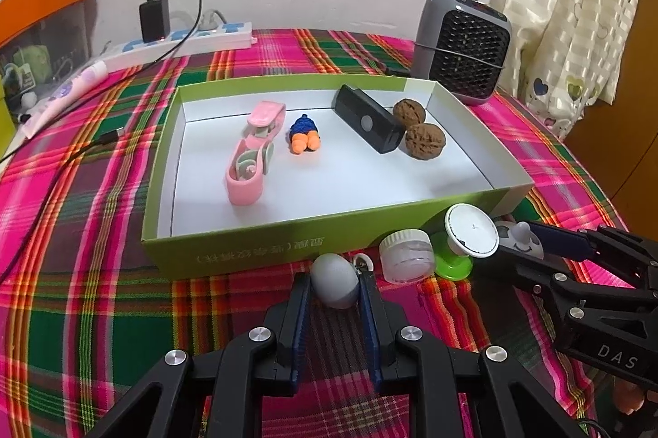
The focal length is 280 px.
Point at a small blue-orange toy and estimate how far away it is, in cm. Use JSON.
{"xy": [304, 133], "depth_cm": 19.0}
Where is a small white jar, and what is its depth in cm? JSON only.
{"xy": [405, 251], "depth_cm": 12.7}
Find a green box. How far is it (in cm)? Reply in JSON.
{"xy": [478, 172], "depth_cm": 21.5}
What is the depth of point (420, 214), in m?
0.136
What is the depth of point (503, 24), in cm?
22.0
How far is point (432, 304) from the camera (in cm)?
13.6
